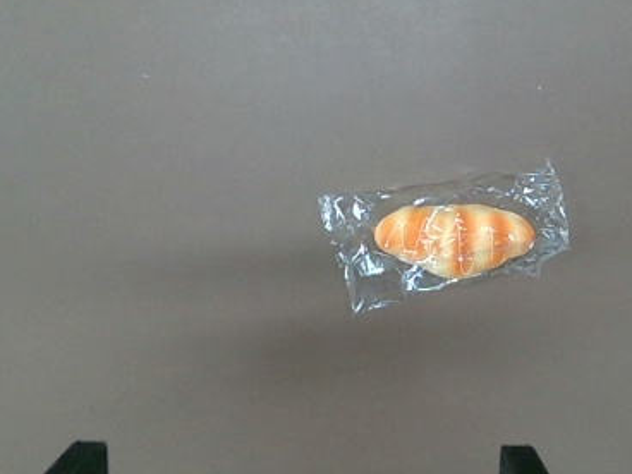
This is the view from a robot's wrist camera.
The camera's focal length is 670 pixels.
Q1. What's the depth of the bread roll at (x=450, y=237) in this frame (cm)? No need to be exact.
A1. 53 cm

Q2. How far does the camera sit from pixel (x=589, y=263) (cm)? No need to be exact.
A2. 56 cm

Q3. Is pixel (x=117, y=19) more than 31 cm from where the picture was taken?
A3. yep

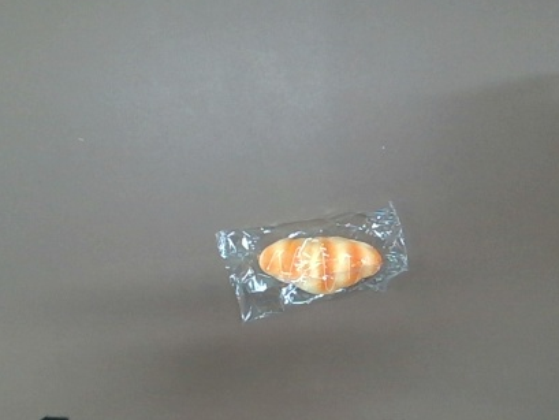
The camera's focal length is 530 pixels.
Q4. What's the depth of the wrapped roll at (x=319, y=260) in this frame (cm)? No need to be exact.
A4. 56 cm

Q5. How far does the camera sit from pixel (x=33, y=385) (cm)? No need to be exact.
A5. 57 cm

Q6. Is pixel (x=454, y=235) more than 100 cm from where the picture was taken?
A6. nope

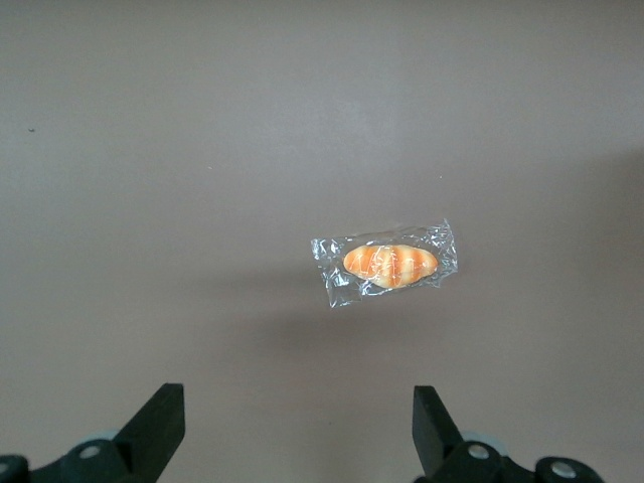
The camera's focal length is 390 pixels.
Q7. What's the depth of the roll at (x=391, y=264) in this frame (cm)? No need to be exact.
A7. 54 cm

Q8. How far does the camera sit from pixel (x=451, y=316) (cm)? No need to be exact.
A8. 58 cm

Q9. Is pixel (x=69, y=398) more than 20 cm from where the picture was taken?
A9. yep

